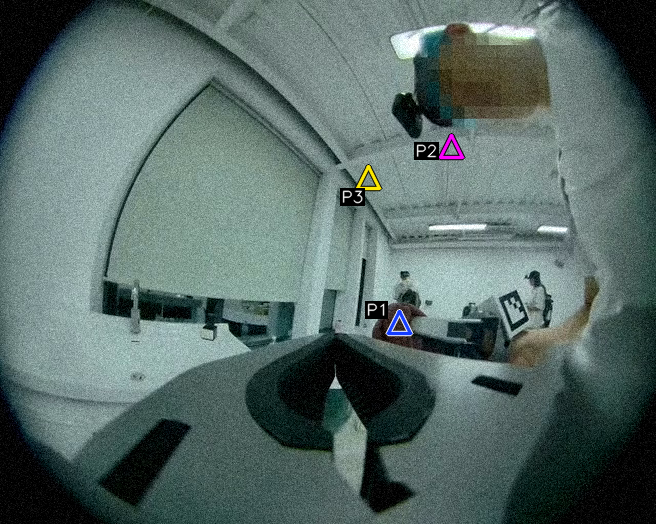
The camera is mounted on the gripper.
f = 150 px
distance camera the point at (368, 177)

About 7.4 feet.

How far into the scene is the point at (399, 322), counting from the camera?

About 0.6 feet.

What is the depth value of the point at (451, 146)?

About 4.3 feet.

